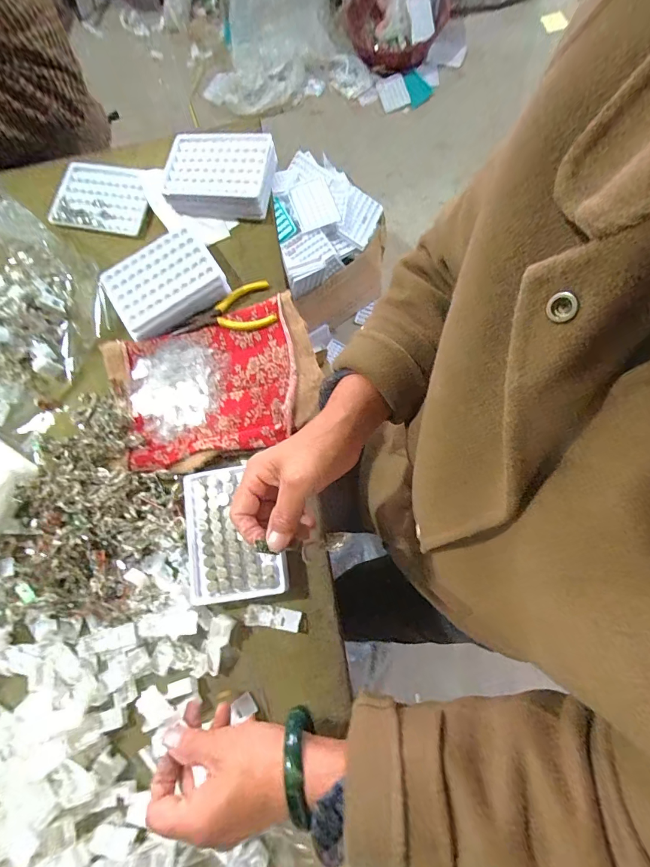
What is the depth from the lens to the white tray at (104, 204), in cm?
51.3
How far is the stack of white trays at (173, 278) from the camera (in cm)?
45.9
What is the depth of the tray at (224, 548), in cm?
40.3
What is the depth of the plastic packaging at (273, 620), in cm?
39.4
